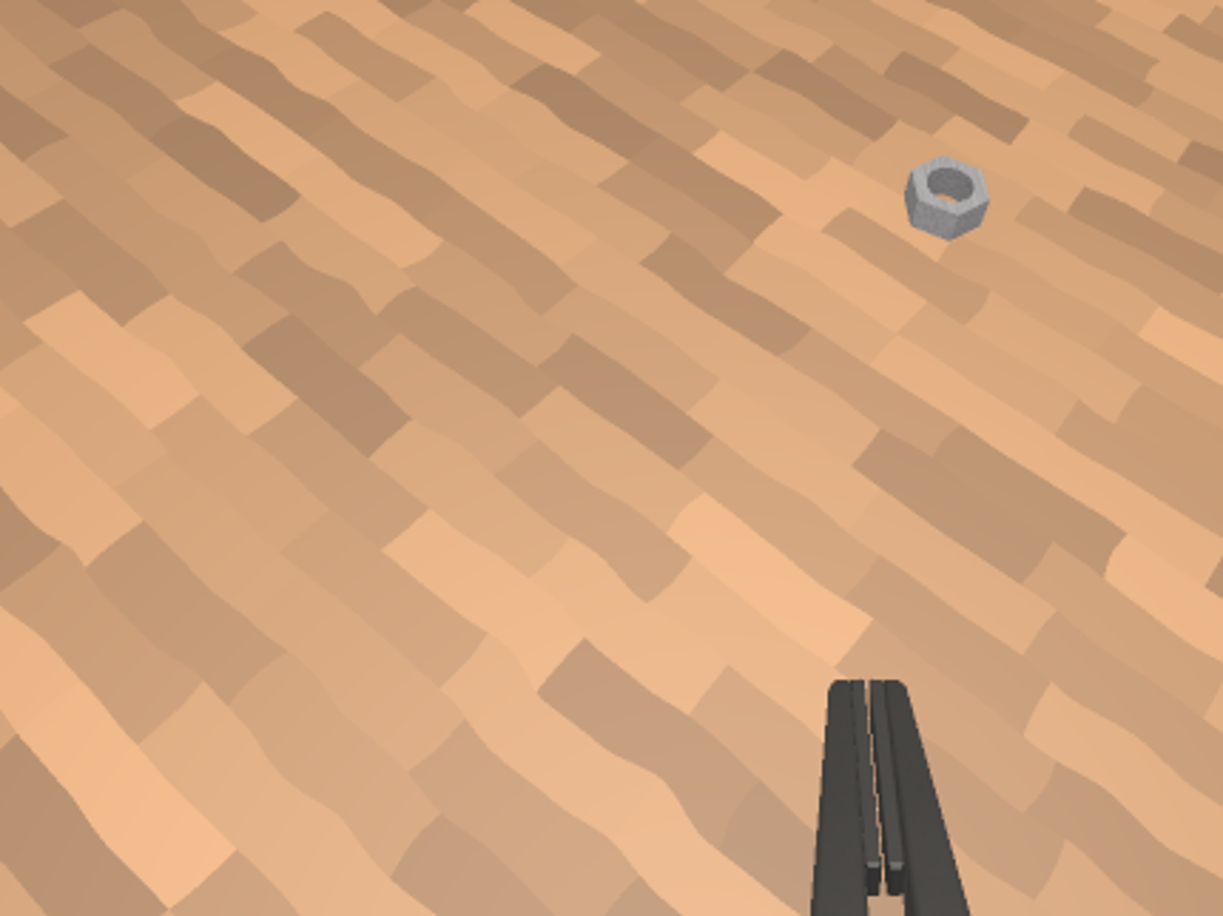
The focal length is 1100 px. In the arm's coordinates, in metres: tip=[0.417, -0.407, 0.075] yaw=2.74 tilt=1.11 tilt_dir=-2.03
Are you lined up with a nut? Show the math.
Nut: at (945, 186)
Where the gripper would land if it went straight down: (774, 876)
Offset right in the image ≈ 0.062 m
Offset up in the image ≈ 0.231 m
Image right, in the arm's axes = (cos(yaw), sin(yaw)) = (cos(2.74), sin(2.74)) = (-0.920, 0.391)
Image up, in the arm's axes = (-sin(yaw), cos(yaw)) = (-0.391, -0.920)
Move = offset right × image right + offset up × image up = 0.062 × (-0.920, 0.391) + 0.231 × (-0.391, -0.920) = (-0.147, -0.188) m
Goal = tip + move = (0.417, -0.407) + (-0.147, -0.188) = (0.270, -0.595) m
Distance to move = √((-0.147)² + (-0.188)²) = 0.239 m
Lined up (within 0.02 m)? 0.239 ≥ 0.02, so no
